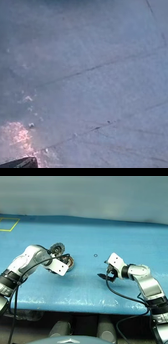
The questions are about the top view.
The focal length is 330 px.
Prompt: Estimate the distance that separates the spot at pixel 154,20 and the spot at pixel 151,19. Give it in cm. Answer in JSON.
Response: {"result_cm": 0.2}

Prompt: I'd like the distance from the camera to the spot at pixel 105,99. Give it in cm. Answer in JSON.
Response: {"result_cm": 18.1}

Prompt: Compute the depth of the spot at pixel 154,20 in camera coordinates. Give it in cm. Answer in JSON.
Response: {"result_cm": 22.3}

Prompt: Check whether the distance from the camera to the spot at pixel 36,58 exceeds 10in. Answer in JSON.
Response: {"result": false}

